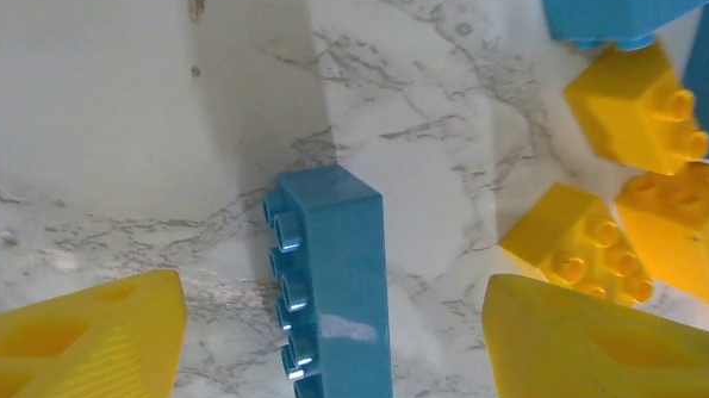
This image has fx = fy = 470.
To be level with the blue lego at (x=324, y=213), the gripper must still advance 1.7 cm.
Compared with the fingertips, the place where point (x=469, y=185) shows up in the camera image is higher.
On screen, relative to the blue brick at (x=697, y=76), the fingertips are lower.
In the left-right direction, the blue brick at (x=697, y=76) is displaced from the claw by 13.3 cm right.
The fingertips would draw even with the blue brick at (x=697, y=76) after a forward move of 9.6 cm.
